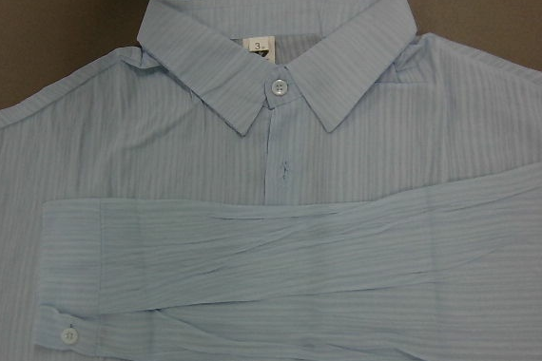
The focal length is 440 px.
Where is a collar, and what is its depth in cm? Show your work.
Position in the image: (365, 25)
Opposite edges: (168, 69), (398, 54)
Apparent size = √((398 − 168)² + (69 − 54)²) = 230 px
Actual size ≈ 17.7 cm
Depth = focal length × actual size ÷ apparent size = 440 × 17.7 ÷ 230 = 33.9 cm
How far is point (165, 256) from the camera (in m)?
0.337
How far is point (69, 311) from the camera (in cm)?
34.0
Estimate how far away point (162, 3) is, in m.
0.363
